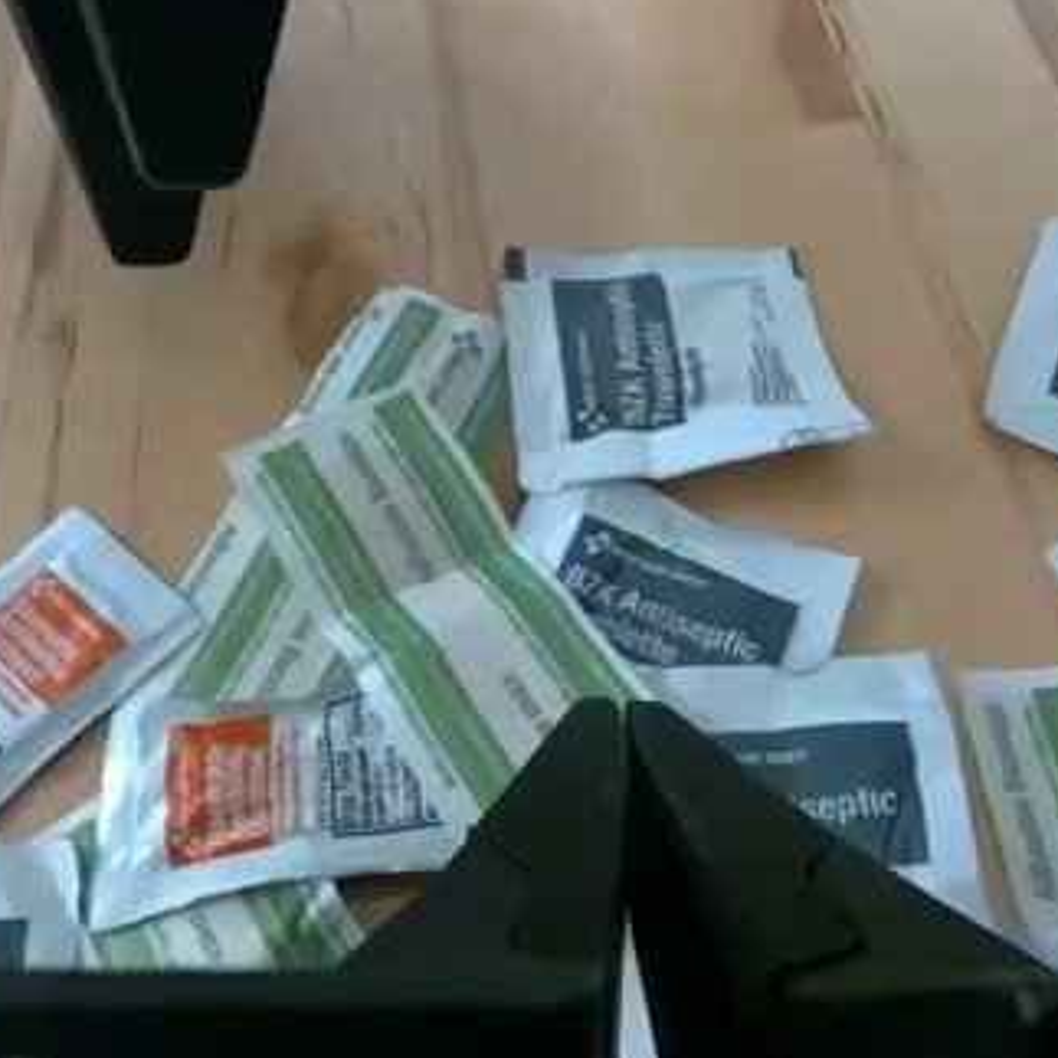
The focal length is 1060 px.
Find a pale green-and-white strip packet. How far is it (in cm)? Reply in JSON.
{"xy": [470, 640], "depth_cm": 15.8}
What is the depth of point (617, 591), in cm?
16.3
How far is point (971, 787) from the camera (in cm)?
14.8
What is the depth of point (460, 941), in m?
0.060
